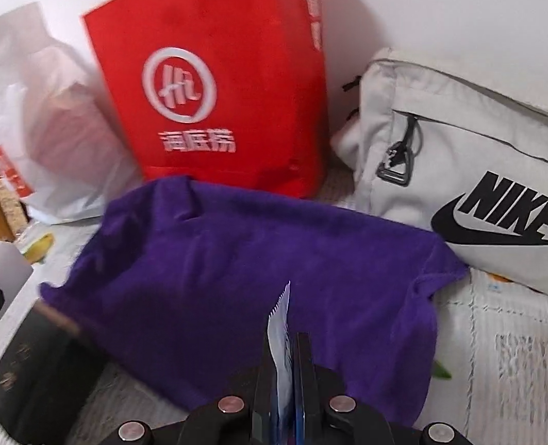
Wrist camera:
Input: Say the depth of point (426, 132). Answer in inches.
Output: 9.5 in
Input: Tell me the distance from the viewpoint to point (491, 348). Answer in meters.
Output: 0.200 m
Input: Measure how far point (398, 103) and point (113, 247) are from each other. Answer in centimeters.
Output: 32.0 cm
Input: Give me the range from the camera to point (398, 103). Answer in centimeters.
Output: 25.3 cm
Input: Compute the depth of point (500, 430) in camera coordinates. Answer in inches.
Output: 5.9 in
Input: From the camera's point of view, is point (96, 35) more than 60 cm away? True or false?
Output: false
